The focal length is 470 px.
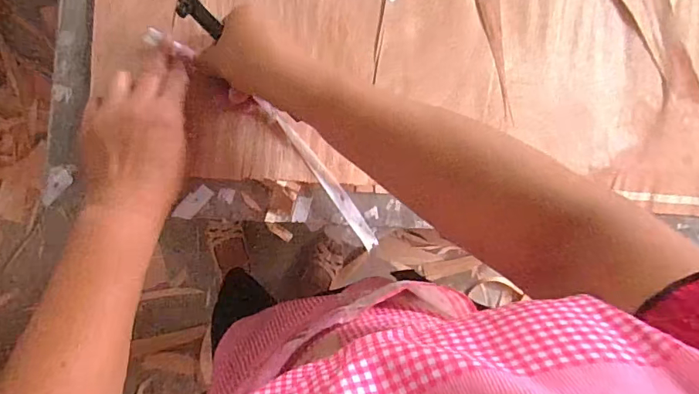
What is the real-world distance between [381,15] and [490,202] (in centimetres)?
22.5

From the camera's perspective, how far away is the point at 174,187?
34.0 centimetres

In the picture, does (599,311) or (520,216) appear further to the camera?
(520,216)

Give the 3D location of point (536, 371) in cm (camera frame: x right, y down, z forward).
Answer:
(7.3, 6.9, 19.7)

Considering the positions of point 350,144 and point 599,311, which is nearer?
point 599,311

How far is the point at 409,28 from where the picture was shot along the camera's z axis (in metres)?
0.425

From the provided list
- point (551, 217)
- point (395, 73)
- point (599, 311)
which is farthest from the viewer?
point (395, 73)

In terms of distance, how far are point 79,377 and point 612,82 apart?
52.1 cm

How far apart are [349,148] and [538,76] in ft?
0.799

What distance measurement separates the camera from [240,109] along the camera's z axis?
39.3cm

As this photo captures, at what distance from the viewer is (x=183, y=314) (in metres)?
1.229

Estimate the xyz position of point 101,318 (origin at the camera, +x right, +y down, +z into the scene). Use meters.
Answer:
(-0.158, 0.076, 0.291)

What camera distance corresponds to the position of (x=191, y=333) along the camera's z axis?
1.237 metres

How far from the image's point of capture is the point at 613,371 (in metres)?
0.189

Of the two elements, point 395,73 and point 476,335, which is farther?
point 395,73

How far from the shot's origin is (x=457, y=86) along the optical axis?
17.27 inches

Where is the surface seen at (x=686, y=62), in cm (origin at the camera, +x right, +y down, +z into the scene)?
(34.0, -13.9, 49.4)

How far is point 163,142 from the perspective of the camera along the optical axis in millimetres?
333

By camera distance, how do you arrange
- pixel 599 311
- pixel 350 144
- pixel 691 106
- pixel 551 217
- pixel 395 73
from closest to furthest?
pixel 599 311, pixel 551 217, pixel 350 144, pixel 395 73, pixel 691 106

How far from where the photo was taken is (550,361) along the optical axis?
0.651 feet

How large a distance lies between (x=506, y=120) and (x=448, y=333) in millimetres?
278

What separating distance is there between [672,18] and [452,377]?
482mm

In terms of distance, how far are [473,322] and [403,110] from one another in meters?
0.127
